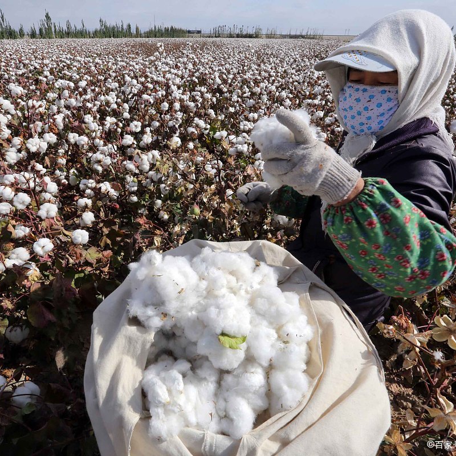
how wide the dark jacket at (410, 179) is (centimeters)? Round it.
43 centimeters.

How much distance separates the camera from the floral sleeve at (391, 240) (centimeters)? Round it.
69 centimeters.

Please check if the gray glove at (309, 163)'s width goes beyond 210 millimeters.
No.

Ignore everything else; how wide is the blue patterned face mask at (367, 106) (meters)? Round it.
0.14 meters.

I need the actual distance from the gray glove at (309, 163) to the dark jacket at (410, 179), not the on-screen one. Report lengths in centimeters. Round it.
27 centimeters.

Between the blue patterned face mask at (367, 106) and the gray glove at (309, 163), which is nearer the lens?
The gray glove.

